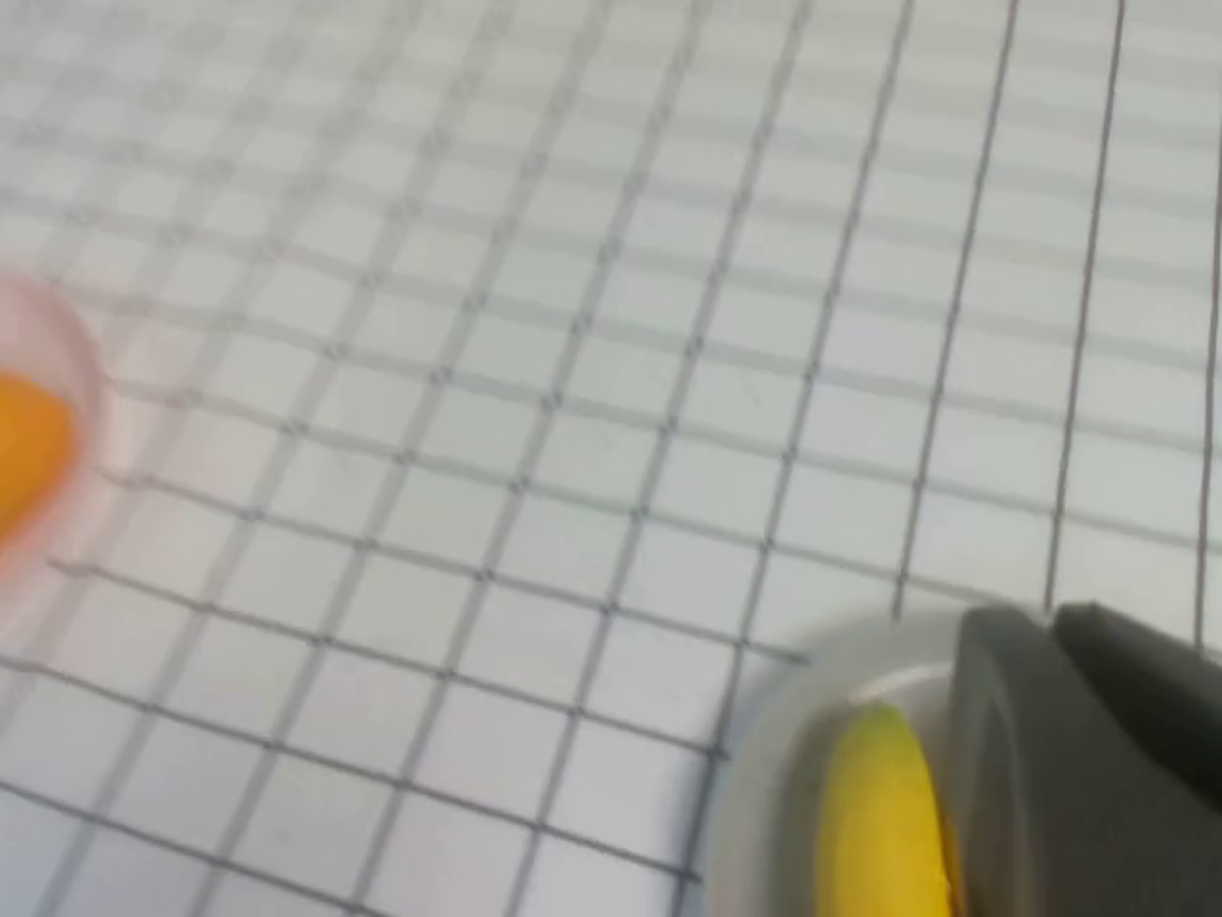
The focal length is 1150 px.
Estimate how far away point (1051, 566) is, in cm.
42.1
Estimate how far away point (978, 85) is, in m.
0.572
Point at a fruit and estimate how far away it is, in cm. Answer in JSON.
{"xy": [881, 868], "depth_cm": 32.7}
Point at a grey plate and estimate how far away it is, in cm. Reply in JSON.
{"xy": [898, 663], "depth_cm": 39.1}
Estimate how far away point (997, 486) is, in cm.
44.3
